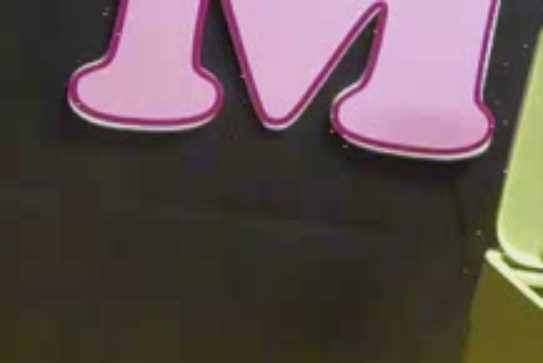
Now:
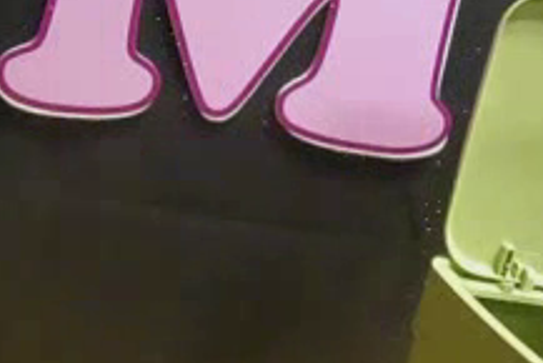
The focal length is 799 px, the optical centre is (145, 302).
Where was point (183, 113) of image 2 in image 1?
[246, 123]
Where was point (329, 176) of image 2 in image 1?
[383, 178]
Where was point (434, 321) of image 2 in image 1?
[488, 311]
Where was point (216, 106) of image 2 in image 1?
[276, 115]
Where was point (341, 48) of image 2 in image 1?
[390, 58]
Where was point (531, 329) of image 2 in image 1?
out of view
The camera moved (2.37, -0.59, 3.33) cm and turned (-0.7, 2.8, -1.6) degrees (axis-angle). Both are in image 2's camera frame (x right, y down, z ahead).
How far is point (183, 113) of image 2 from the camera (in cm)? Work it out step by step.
In image 1: (246, 123)
Lens distortion: too large to triangulate
Depth by eye ~ 56.0 cm
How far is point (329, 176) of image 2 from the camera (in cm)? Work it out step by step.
In image 1: (383, 178)
Lens distortion: too large to triangulate
Depth by eye ~ 60.4 cm
